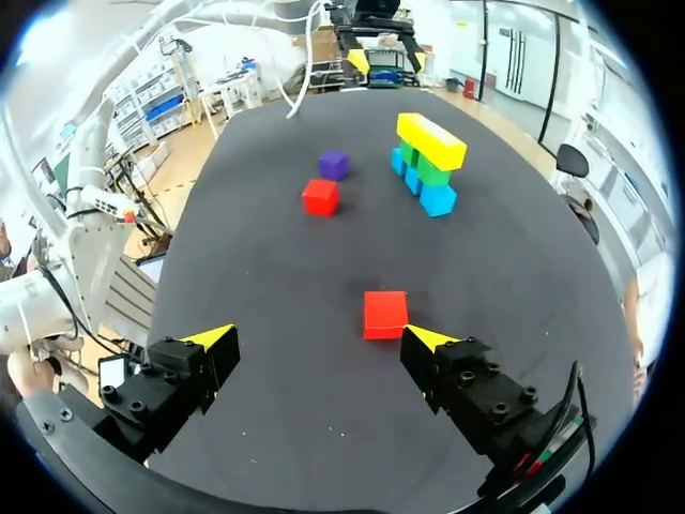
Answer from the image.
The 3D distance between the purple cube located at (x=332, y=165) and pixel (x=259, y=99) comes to 3276 mm.
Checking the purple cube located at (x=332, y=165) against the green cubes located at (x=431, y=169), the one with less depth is the green cubes.
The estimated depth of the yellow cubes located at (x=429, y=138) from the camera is 197 mm.
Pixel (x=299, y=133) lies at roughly 409 mm from the camera.
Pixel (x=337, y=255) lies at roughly 222 mm from the camera.
